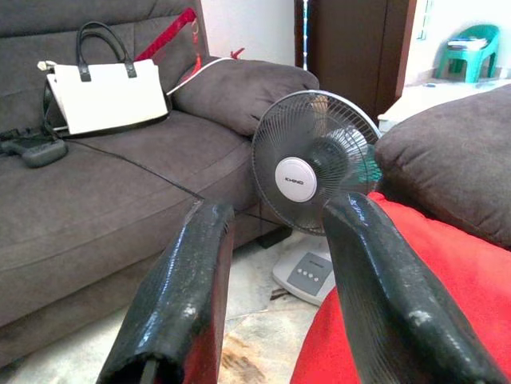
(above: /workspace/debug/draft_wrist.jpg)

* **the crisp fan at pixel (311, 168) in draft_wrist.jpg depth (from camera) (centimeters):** 65.5
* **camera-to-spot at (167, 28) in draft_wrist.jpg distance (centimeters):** 110.1
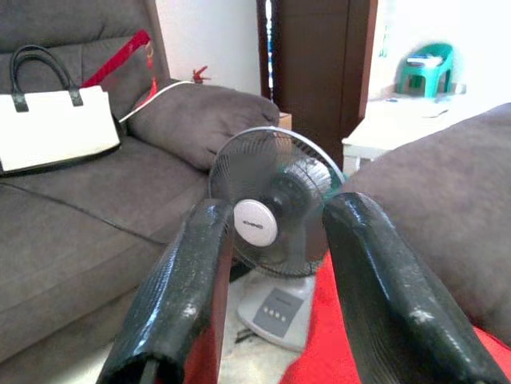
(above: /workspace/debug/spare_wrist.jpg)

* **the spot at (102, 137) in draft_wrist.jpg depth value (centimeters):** 82.7
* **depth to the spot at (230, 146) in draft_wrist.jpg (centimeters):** 82.5
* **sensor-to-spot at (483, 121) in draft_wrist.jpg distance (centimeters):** 44.8
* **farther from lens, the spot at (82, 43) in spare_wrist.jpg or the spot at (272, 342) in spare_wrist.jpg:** spot at (82, 43) in spare_wrist.jpg
